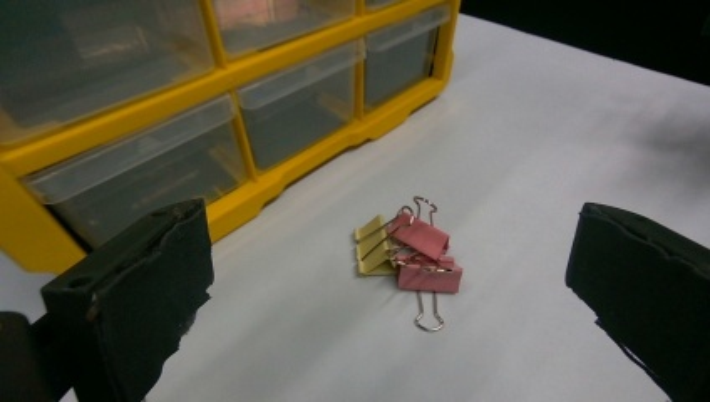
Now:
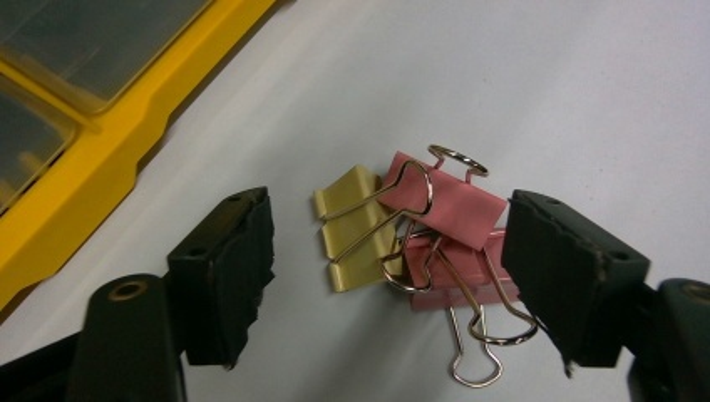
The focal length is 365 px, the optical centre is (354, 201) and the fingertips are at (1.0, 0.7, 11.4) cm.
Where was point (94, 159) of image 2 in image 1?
[250, 193]
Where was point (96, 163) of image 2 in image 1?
[250, 195]
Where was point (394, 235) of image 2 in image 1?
[393, 244]
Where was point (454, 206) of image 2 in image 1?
[424, 235]
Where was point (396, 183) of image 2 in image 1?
[397, 216]
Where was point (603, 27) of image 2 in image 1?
[515, 181]
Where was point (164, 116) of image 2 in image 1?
[284, 184]
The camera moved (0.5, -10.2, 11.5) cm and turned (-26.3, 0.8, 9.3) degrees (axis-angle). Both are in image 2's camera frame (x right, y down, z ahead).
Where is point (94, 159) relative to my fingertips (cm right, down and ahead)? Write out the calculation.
Match in image 1: (250, 193)
Lens distortion: small
Without the rotation = (250, 193) rotated by (26.3, -0.8, -9.3) degrees = (217, 32)
Parallax in y = 32 − 159 = -127 px
Pixels from centre = 32 − 201 = -169 px
Depth = (focal length × move down − pixels from centre × move ahead) / parallax = (365 × (-10.2) − (-169) × 11.5) / (-127) = (-3723 − (-1943.5)) / (-127) = -1779.5 / (-127) = 14.0 cm
Right of the camera = (x − centre x) × depth / focal length = (94 − 354) × 14.0 / 365 = -10.0 cm
Down from the camera = (y − centre y) × depth / focal length = (159 − 201) × 14.0 / 365 = -1.6 cm
Offset = (right, down, depth) − fingertips = (-10.0, -1.6, 14.0) − (1.0, 0.7, 11.4) = (-11.0, -2.3, 2.6) cm
Between the fingers? no
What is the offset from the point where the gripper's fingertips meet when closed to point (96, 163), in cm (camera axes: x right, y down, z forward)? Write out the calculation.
Match in image 1: (250, 195)
Lens distortion: small
Without the rotation = (250, 195) rotated by (26.3, -0.8, -9.3) degrees = (218, 34)
Parallax in y = 34 − 163 = -129 px
Pixels from centre = 34 − 201 = -167 px
Depth = (focal length × move down − pixels from centre × move ahead) / parallax = (365 × (-10.2) − (-167) × 11.5) / (-129) = (-3723 − (-1920.5)) / (-129) = -1802.5 / (-129) = 14.0 cm
Right of the camera = (x − centre x) × depth / focal length = (96 − 354) × 14.0 / 365 = -9.9 cm
Down from the camera = (y − centre y) × depth / focal length = (163 − 201) × 14.0 / 365 = -1.5 cm
Offset = (right, down, depth) − fingertips = (-9.9, -1.5, 14.0) − (1.0, 0.7, 11.4) = (-10.9, -2.2, 2.6) cm
Between the fingers? no
